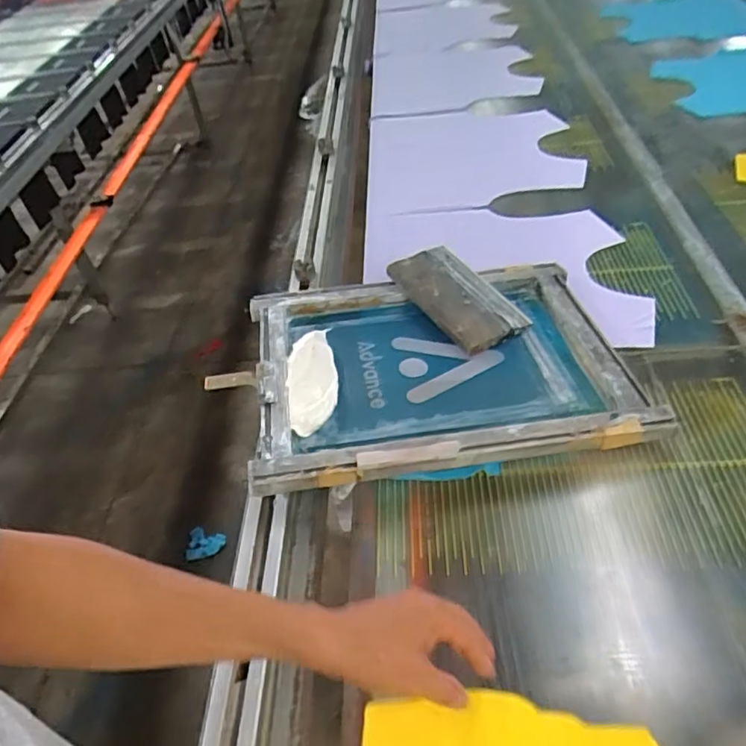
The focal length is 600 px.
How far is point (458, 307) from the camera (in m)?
0.956
